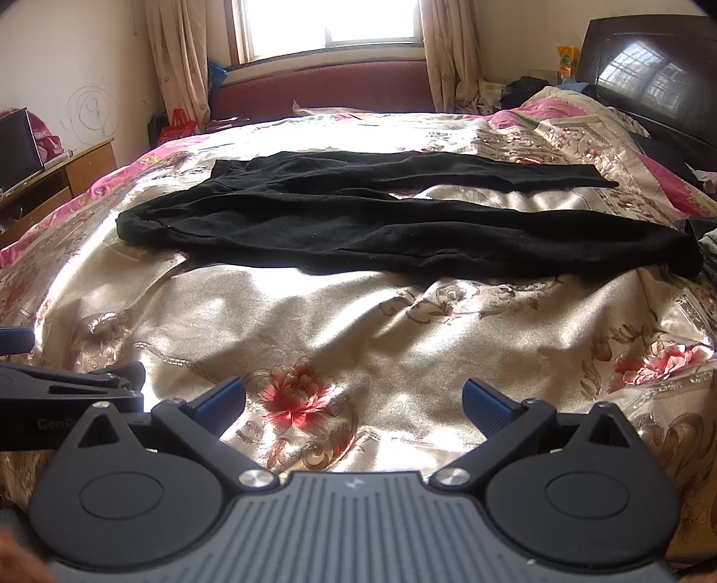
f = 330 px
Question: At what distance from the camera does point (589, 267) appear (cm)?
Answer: 27.2

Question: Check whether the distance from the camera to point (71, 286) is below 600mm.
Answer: Yes.

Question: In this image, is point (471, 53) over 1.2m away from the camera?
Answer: Yes.

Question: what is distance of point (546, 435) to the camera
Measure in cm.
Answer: 7.3

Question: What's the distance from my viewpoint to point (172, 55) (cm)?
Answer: 169.2

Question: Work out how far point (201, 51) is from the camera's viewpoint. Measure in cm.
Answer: 177.6

